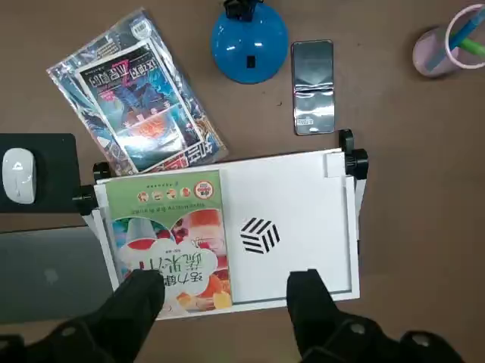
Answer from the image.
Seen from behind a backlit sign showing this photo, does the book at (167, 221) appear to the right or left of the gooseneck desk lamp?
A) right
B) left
A

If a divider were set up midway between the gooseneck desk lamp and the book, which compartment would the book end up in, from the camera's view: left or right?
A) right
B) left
B

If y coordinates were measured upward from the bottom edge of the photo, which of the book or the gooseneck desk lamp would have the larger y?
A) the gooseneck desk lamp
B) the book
A

